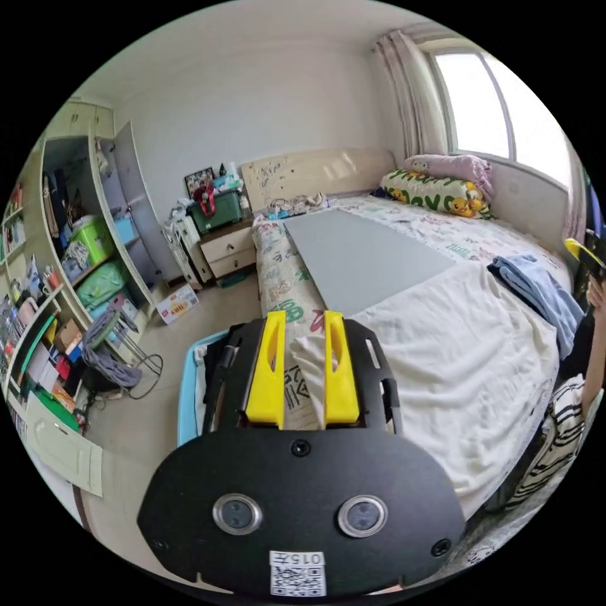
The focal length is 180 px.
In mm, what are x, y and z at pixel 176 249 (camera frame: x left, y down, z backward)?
(1581, -731, -1752)

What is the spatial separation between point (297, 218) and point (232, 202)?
97.3cm

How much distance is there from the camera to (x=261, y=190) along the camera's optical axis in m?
2.133

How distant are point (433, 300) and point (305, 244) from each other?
0.730m

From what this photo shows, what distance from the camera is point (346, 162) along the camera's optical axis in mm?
2160

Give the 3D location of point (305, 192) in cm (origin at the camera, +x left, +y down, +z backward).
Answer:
(0.9, -171.5, -228.2)

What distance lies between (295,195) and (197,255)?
1599 millimetres

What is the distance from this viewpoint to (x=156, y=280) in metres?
2.472

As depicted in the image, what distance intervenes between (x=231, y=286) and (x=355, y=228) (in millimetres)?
1668

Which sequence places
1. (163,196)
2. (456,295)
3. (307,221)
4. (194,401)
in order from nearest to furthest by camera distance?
(456,295) < (194,401) < (307,221) < (163,196)

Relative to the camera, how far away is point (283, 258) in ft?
3.019

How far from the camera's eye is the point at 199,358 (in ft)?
2.762

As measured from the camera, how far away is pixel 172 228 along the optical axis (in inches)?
61.87

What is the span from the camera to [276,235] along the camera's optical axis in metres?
1.299

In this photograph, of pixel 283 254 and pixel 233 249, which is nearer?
pixel 283 254

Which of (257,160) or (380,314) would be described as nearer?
(380,314)

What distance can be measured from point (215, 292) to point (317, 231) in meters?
1.610

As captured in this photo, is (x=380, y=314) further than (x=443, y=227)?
No

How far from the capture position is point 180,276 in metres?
2.620

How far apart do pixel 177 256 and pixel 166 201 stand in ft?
3.682

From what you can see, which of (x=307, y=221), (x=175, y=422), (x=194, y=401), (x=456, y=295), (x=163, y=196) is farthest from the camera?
(x=163, y=196)

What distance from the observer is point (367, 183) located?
238.4 centimetres

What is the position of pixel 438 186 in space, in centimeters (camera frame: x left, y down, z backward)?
(-132.2, -122.5, -120.3)
